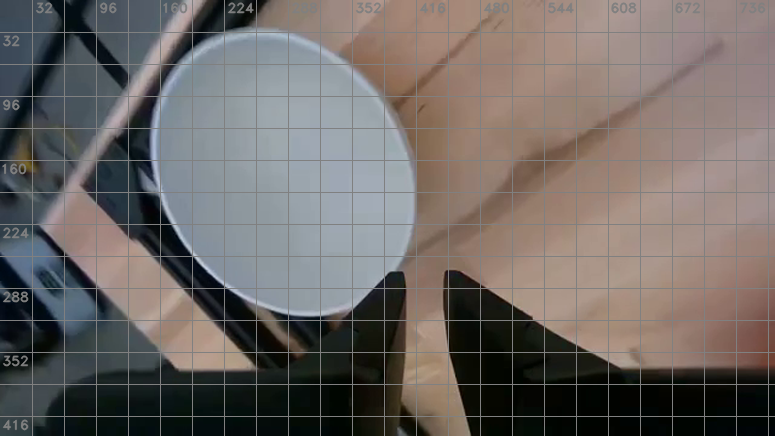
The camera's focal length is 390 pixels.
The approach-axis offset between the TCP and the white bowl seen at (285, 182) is 6 inches.
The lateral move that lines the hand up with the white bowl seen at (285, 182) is 3 inches left.
